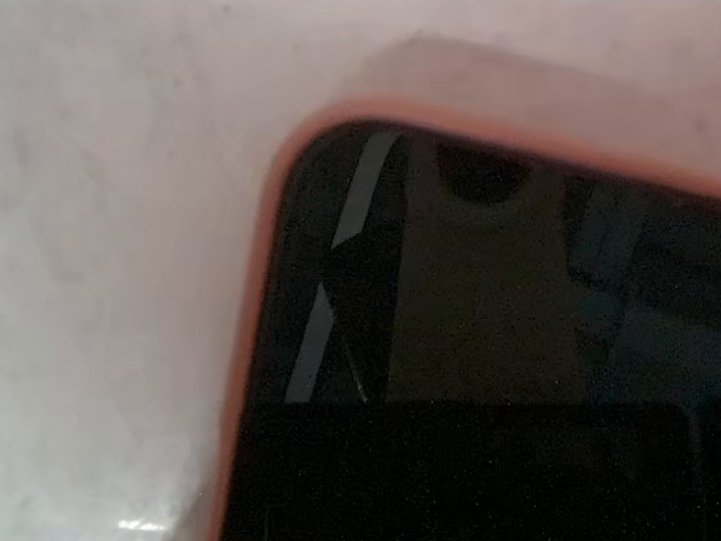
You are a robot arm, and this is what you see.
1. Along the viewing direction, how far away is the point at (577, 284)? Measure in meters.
0.086 m
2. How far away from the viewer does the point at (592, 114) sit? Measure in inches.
3.3 in
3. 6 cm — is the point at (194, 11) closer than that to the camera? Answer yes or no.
No
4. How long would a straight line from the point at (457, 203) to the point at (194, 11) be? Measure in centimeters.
4.0 cm
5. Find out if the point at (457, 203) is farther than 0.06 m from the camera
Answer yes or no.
Yes
